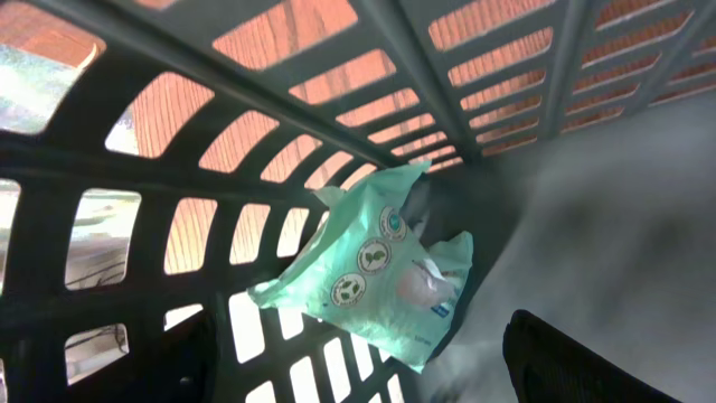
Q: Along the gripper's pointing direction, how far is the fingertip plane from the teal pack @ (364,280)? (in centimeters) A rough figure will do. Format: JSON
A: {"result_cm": 3}
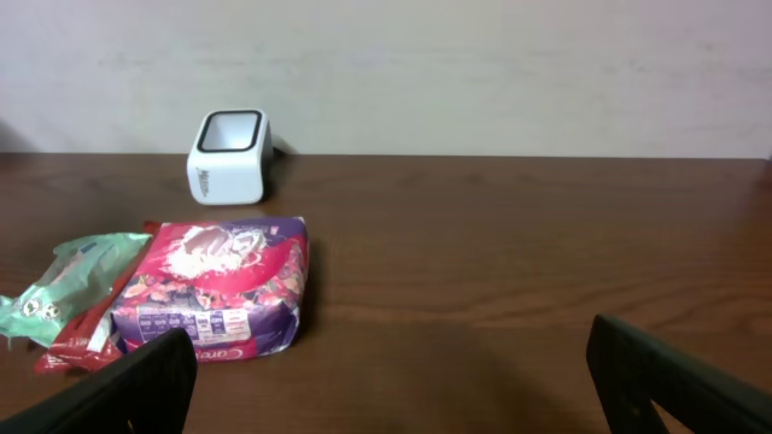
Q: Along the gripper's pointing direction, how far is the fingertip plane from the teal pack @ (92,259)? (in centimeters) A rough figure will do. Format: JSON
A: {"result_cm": 20}
